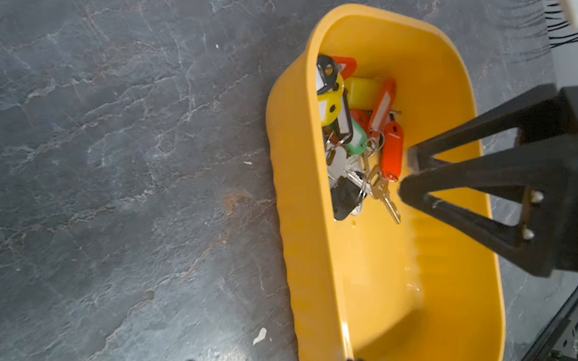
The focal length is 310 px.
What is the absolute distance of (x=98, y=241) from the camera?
0.498ft

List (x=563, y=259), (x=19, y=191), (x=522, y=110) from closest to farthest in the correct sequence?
(x=19, y=191) < (x=563, y=259) < (x=522, y=110)

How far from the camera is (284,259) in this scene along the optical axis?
0.213 meters

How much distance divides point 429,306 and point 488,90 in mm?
279

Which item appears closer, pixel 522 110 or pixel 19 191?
pixel 19 191

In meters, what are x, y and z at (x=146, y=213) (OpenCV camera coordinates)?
(-0.078, 0.017, 0.166)

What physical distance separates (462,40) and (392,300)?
0.976 feet

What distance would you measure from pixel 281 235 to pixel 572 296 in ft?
1.799

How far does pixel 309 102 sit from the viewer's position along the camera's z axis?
0.158 meters

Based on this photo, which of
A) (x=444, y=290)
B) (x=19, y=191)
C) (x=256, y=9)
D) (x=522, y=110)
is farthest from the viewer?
(x=444, y=290)

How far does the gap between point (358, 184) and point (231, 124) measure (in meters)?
0.106

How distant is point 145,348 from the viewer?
6.21 inches

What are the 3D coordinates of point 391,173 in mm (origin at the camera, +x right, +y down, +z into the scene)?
(85, -5, 271)

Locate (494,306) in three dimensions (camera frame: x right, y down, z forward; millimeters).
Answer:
(153, 89, 240)

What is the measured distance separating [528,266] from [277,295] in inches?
5.54

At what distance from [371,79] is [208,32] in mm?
133

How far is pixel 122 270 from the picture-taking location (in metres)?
0.156

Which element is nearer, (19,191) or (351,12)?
(19,191)

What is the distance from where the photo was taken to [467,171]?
16.7cm

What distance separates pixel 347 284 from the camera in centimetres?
24.0

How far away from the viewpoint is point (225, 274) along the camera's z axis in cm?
18.8

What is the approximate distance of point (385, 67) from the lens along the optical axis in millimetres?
255
